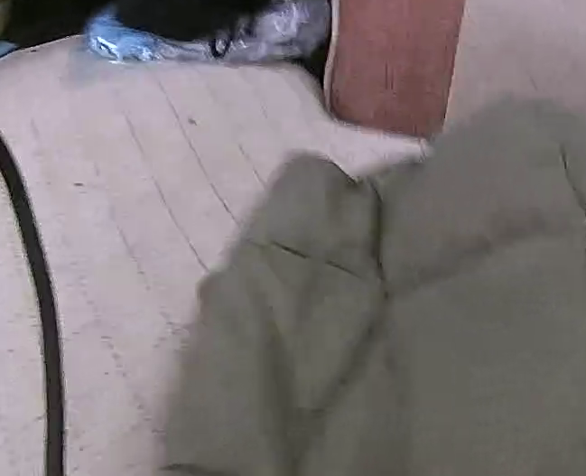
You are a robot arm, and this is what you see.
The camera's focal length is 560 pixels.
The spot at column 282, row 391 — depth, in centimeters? 15.6 centimeters.
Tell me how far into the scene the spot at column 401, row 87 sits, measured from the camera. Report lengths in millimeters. 448 millimeters.
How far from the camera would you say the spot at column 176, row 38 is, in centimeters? 48.1 centimeters.
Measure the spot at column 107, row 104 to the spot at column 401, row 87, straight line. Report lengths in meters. 0.238 meters.
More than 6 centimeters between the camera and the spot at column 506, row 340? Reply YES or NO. YES.
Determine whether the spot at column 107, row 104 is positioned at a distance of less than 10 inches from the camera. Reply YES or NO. NO.
